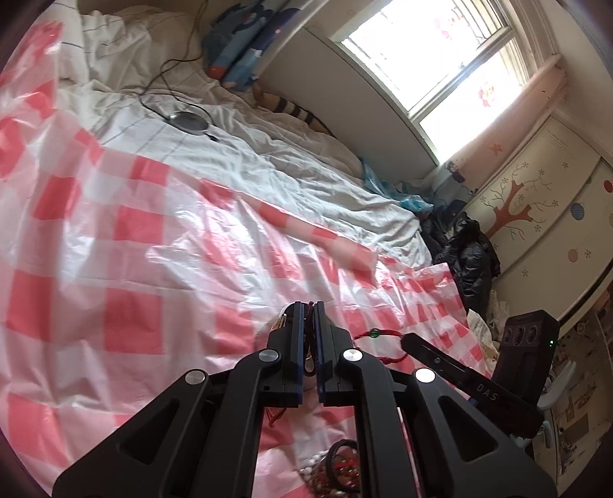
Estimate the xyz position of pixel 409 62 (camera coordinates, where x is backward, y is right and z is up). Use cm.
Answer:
(-95.7, 61.9, 110.0)

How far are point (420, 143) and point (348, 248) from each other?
1059mm

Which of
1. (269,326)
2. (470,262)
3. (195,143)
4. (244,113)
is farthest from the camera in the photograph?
(470,262)

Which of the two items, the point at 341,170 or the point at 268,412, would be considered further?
the point at 341,170

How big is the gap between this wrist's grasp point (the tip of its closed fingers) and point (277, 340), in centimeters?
4.2

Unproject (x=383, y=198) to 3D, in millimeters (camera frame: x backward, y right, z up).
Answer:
(-925, 328, 211)

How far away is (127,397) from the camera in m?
0.121

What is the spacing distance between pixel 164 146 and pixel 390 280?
585 mm

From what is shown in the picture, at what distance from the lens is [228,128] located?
0.559 m

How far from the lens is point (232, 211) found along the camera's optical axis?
0.352 meters

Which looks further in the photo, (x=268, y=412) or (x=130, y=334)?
(x=268, y=412)

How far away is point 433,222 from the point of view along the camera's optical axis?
1171 millimetres

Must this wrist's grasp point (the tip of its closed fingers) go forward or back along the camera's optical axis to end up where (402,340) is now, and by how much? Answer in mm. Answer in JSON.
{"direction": "forward", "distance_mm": 58}

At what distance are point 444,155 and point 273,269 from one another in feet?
4.616

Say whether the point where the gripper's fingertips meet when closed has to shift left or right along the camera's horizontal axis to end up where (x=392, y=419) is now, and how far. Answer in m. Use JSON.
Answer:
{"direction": "right", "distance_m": 0.024}

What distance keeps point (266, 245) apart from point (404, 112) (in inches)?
44.34

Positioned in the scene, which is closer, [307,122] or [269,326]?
[269,326]

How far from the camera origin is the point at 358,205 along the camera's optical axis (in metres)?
0.779

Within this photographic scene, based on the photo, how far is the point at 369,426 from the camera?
0.046 meters

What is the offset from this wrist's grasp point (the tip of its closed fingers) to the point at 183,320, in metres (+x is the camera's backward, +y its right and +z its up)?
(-0.060, -0.111, -0.030)

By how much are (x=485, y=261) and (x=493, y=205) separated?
0.866 m

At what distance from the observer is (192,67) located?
0.486 meters

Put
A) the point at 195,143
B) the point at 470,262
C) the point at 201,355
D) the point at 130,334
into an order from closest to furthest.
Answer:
1. the point at 130,334
2. the point at 201,355
3. the point at 195,143
4. the point at 470,262

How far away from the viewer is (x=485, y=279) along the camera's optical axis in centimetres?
84.3

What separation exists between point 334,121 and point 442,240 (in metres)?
0.797

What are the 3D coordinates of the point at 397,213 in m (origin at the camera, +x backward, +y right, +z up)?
(-0.964, 0.406, 0.157)

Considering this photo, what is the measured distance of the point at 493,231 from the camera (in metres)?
1.340
